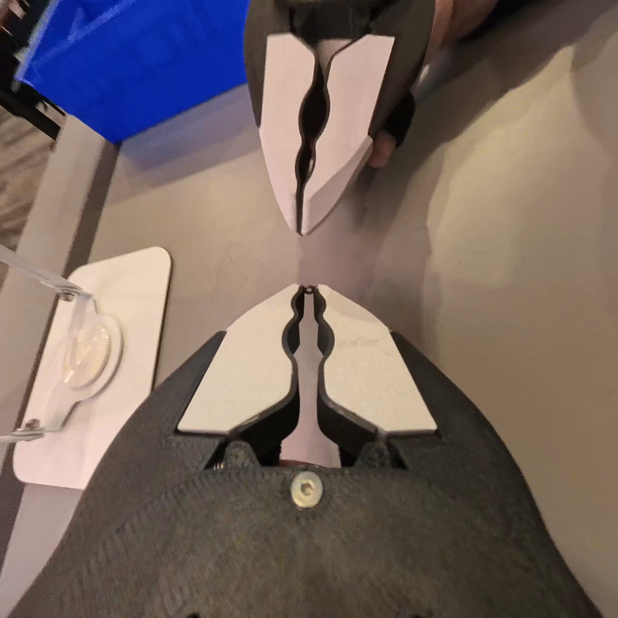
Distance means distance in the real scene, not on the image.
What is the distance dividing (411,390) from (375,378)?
0.034 ft

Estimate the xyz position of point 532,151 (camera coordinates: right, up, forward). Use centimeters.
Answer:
(15.3, 10.8, 17.8)

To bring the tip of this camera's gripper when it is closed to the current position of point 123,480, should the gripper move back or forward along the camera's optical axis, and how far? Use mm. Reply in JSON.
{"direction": "back", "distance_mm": 89}

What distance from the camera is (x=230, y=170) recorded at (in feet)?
0.926

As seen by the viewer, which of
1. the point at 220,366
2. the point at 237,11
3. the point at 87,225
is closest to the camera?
the point at 220,366

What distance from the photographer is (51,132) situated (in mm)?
1722

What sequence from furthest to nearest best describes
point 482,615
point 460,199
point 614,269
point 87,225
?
1. point 87,225
2. point 460,199
3. point 614,269
4. point 482,615

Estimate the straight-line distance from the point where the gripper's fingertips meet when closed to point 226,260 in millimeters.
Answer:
134

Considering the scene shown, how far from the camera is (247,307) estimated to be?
8.71 inches

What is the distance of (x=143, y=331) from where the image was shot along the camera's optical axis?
250mm

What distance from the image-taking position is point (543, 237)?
0.526ft

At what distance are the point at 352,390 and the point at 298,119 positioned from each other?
133 mm

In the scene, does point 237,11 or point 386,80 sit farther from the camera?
point 237,11

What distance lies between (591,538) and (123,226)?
1.507ft

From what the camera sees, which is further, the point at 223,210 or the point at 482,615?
the point at 223,210

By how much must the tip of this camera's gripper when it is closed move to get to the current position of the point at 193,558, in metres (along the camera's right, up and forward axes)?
(-0.018, -0.050, -0.102)

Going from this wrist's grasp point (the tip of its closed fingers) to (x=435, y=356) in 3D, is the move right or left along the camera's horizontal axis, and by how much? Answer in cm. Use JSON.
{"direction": "right", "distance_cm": 7.9}

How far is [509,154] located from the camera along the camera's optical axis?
0.599ft

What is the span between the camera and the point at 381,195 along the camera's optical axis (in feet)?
0.686

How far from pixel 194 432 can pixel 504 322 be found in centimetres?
17.2

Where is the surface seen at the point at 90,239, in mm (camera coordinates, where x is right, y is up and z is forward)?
(-283, 90, 336)

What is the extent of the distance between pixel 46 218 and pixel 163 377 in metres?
0.378

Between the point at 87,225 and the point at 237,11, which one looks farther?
the point at 87,225

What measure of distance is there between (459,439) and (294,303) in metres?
0.073

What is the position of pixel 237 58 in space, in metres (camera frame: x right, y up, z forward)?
(-0.081, 0.283, 0.292)

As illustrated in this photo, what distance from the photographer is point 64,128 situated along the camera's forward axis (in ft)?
1.568

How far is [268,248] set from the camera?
23.2 centimetres
